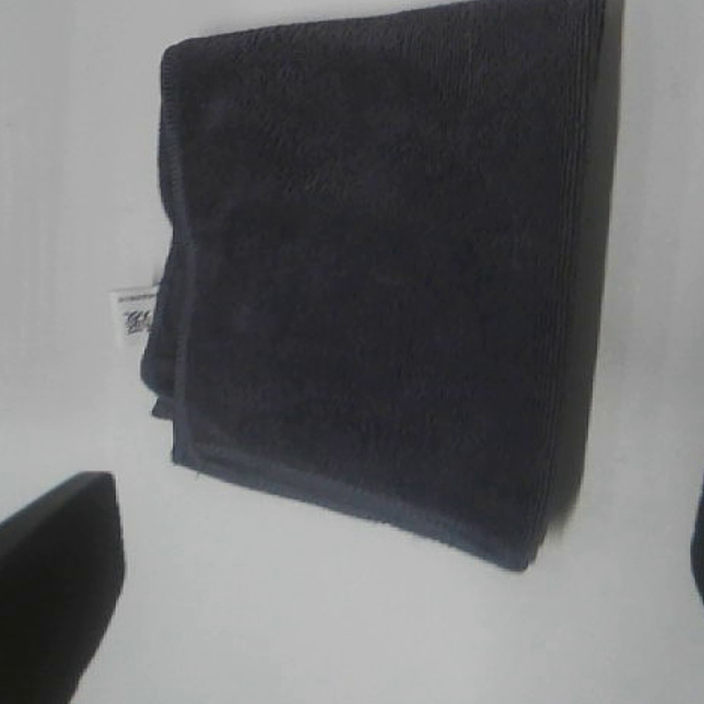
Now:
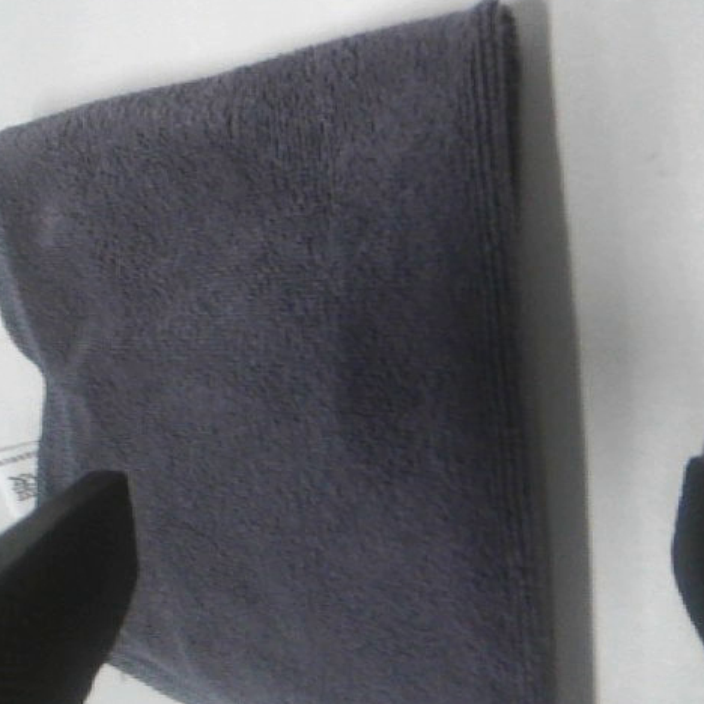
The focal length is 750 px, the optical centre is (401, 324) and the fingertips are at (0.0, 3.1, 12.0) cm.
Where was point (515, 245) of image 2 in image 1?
[591, 126]
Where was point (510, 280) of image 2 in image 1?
[586, 146]
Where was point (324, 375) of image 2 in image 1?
[440, 215]
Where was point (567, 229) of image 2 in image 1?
[618, 124]
